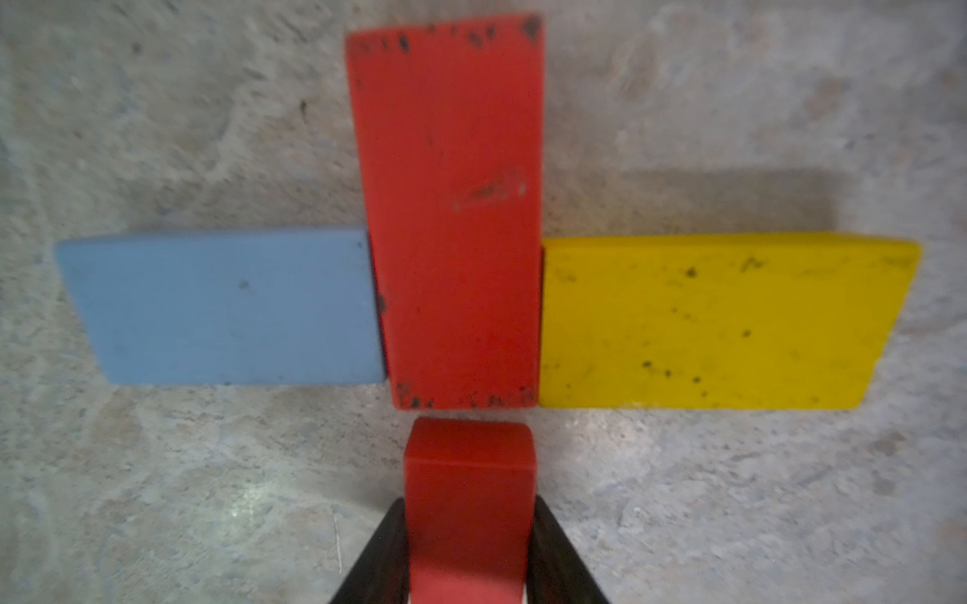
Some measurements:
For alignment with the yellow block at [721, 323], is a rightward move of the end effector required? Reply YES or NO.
YES
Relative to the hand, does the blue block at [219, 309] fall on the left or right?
left
